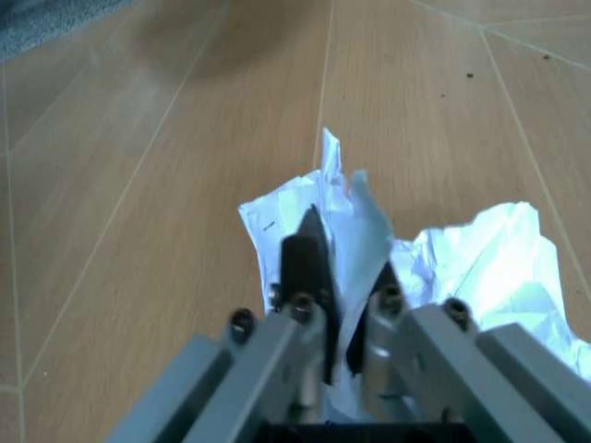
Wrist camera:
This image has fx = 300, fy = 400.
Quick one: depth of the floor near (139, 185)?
0.237 m
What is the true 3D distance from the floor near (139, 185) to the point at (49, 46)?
0.300 m
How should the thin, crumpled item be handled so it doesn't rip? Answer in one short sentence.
Grip it gently and lift it slowly without tugging.
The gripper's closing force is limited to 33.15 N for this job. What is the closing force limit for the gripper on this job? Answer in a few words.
33.15 N
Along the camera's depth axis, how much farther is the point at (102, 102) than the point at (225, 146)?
0.054 m
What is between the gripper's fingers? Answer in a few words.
A crumpled, whitish-blue sheet
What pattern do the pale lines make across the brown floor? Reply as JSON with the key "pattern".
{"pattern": "grid"}
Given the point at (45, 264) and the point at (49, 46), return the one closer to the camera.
The point at (45, 264)
